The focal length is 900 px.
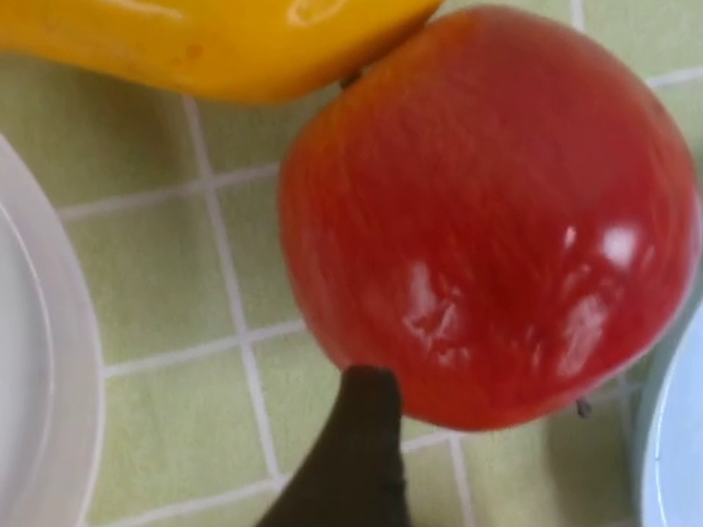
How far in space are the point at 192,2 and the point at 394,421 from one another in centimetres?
8.7

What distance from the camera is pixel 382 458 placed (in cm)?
8.6

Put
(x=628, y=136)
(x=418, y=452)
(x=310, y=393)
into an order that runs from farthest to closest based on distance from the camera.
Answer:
(x=310, y=393) > (x=628, y=136) > (x=418, y=452)

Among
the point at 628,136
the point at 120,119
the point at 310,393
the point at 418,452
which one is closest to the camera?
the point at 418,452

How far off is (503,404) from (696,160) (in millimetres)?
109

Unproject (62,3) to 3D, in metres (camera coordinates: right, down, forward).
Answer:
(-0.048, -0.043, 0.150)

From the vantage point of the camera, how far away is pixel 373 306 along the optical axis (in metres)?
0.154

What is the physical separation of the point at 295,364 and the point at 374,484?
0.466 ft

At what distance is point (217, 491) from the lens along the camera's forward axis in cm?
22.5

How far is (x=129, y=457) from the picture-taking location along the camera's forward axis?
0.717 ft

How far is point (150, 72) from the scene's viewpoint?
16.2 centimetres

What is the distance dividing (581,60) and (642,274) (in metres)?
0.038

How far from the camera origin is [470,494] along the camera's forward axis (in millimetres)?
238

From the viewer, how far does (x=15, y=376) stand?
0.207m

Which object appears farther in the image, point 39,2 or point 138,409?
point 138,409

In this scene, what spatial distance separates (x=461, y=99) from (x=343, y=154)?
0.075 ft

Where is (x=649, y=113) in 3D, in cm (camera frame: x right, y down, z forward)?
(5.1, -2.6, 15.5)

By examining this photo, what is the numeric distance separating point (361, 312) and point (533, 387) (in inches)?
1.24

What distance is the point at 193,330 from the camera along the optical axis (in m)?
0.215

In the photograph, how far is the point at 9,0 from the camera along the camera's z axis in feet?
0.490

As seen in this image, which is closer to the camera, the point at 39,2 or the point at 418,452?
the point at 418,452

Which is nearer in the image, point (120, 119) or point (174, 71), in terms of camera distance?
point (174, 71)

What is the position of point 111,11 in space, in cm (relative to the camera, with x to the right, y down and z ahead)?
(-4.0, -4.2, 15.1)
